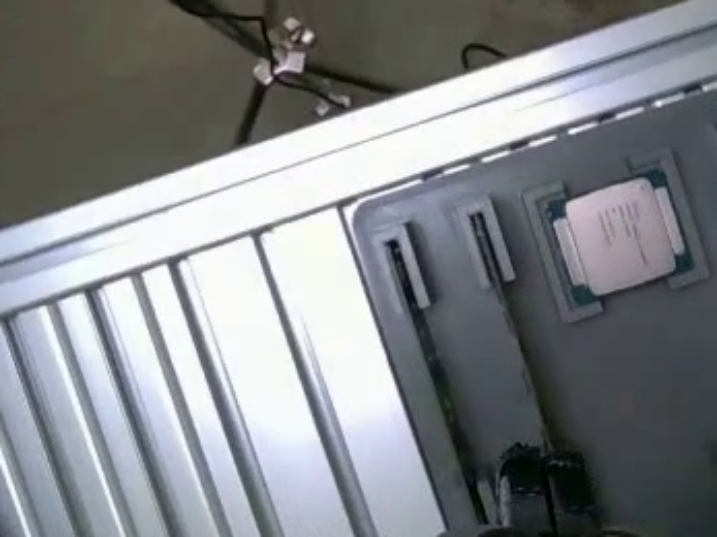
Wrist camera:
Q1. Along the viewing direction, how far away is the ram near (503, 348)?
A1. Maybe 34.5 cm.

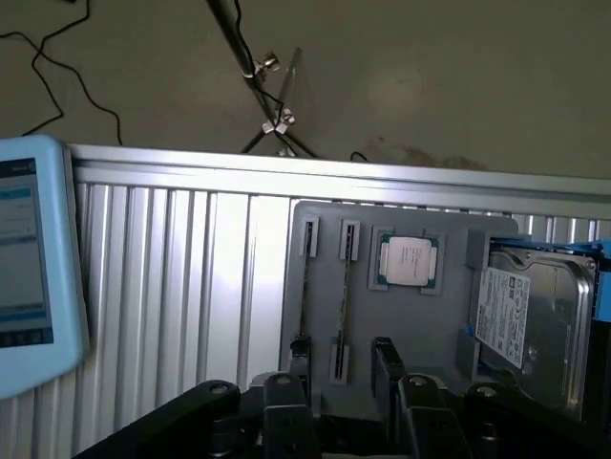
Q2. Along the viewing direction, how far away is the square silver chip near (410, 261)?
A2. Maybe 33.2 cm.

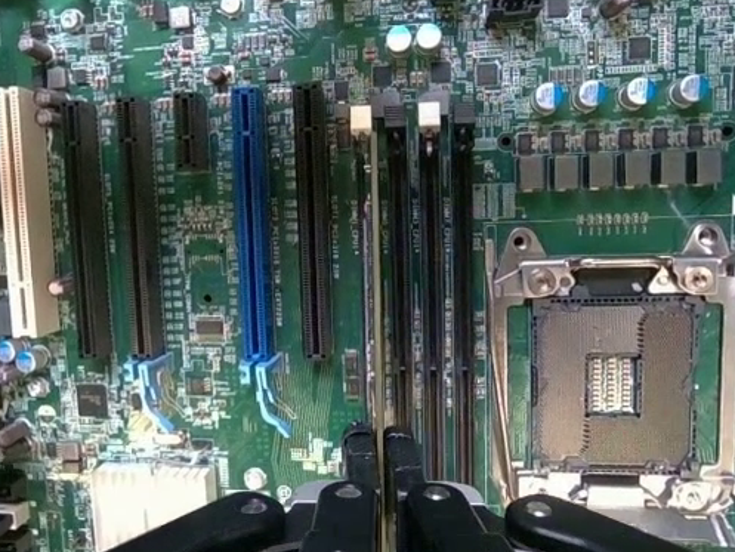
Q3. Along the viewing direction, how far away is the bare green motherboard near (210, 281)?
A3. Maybe 20.2 cm.

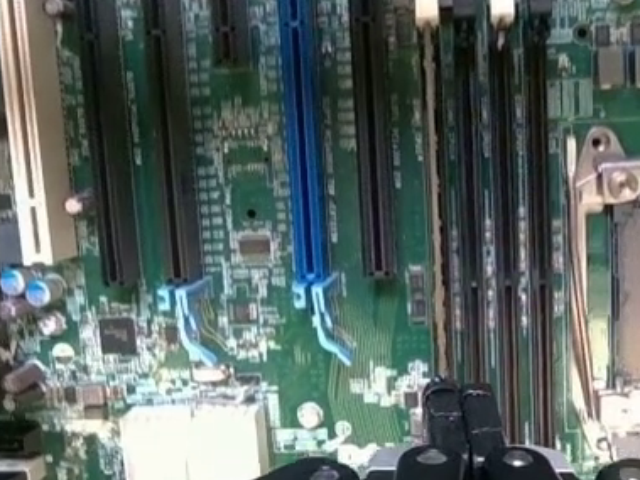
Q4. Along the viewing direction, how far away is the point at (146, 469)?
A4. Maybe 21.8 cm.

